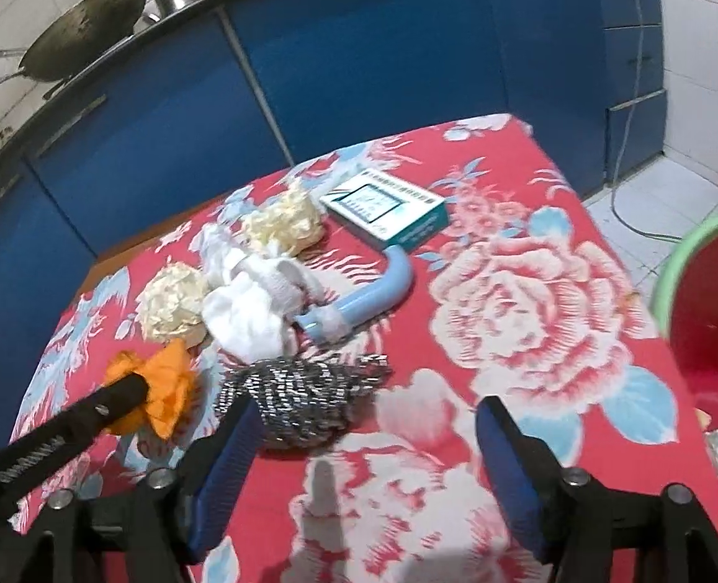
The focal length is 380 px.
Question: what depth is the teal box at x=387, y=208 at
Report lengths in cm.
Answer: 24.3 centimetres.

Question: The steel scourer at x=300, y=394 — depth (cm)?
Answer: 15.2 centimetres.

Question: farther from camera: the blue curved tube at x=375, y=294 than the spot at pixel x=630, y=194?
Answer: No.

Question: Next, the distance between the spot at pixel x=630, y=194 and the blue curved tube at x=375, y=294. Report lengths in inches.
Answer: 46.0 inches.

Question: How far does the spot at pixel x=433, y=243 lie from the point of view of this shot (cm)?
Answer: 23.5 centimetres.

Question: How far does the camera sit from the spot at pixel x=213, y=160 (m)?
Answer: 0.562 metres.

